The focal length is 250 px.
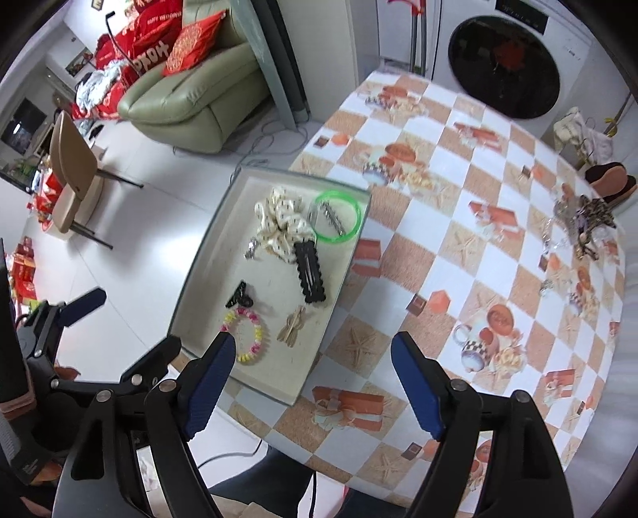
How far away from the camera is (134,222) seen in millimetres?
1185

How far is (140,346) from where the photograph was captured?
99.5 cm

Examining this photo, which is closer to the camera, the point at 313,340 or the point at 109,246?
the point at 313,340

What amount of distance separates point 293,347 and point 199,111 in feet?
2.976

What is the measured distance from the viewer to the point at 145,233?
114.1 centimetres

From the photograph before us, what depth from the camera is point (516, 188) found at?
0.299 metres

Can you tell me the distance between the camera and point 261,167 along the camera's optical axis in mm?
349

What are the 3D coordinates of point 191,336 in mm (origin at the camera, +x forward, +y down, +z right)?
(334, 98, -186)

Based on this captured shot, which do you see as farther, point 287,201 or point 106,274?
point 106,274

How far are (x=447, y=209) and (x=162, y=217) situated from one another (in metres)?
1.329

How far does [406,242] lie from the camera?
1.042ft

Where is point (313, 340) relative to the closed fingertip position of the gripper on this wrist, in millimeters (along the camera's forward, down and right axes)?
(177, 51, 0)

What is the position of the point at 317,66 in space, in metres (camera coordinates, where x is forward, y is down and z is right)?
(0.738, -0.835, 0.017)

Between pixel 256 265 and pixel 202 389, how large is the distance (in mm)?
271

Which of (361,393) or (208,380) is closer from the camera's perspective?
(208,380)

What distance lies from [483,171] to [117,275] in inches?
66.10

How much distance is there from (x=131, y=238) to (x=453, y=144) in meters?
1.565

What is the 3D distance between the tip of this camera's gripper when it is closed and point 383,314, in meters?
0.195

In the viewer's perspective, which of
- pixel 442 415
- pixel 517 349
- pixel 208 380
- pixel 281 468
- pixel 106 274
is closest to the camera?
pixel 442 415

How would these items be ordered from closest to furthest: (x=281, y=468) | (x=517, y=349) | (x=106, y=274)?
1. (x=517, y=349)
2. (x=281, y=468)
3. (x=106, y=274)

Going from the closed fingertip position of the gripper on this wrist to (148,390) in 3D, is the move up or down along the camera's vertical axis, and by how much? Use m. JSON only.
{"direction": "down", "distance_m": 0.030}

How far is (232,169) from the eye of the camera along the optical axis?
1.110 m

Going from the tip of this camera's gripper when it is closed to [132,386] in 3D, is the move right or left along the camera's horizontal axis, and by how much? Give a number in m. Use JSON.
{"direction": "left", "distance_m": 0.099}

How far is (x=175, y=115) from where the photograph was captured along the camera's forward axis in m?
0.706

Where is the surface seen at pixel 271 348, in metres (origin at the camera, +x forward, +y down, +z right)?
(0.311, 0.101, -0.055)

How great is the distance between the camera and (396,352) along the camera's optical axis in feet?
0.361

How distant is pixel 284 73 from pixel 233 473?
5.730 feet
